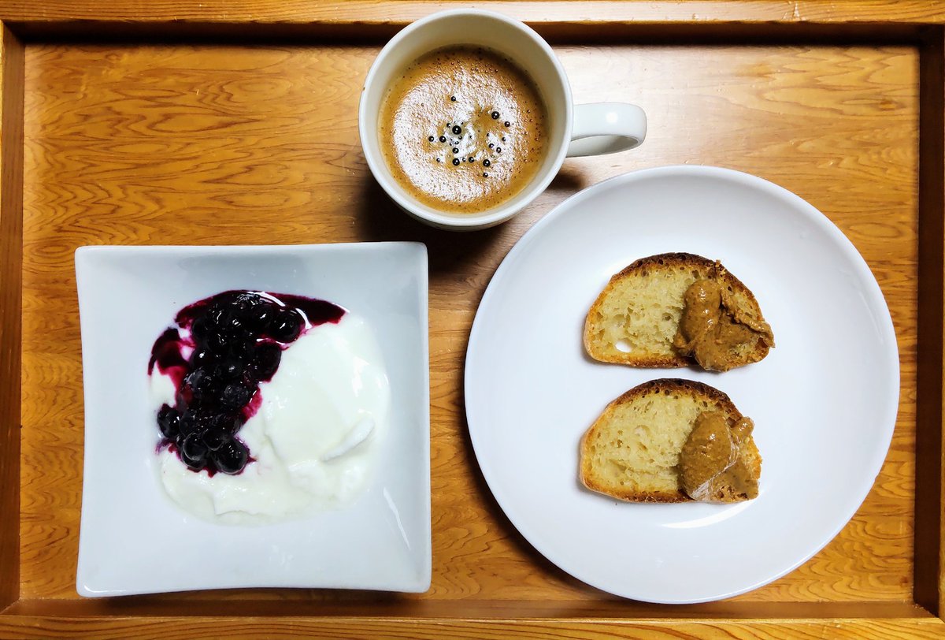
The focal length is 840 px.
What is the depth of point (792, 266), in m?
0.42
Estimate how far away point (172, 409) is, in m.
0.40
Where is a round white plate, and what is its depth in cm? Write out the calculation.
Pixel: (780, 393)
Opposite edges: (477, 454), (889, 318)
Size in pixels = √((889 - 477)² + (454 - 318)²) = 434 px
Physical size ≈ 21.4 cm
Distance = focal length · physical size / size in pixels = 840 · 21.4 / 434 = 41.4 cm
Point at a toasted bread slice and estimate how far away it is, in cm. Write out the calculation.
Pixel: (660, 314)
Opposite edges: (587, 316), (760, 312)
Size in pixels = √((760 - 587)² + (316 - 312)²) = 173 px
Physical size ≈ 8.5 cm
Distance = focal length · physical size / size in pixels = 840 · 8.5 / 173 = 41.3 cm
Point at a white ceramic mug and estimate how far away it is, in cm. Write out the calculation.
Pixel: (551, 89)
Opposite edges: (364, 83), (644, 134)
Size in pixels = √((644 - 364)² + (134 - 83)²) = 285 px
Physical size ≈ 12.2 cm
Distance = focal length · physical size / size in pixels = 840 · 12.2 / 285 = 36.0 cm
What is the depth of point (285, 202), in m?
0.42
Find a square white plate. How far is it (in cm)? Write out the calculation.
Pixel: (129, 432)
Opposite edges: (75, 276), (430, 571)
Size in pixels = √((430 - 75)² + (571 - 276)²) = 462 px
Physical size ≈ 21.4 cm
Distance = focal length · physical size / size in pixels = 840 · 21.4 / 462 = 38.9 cm
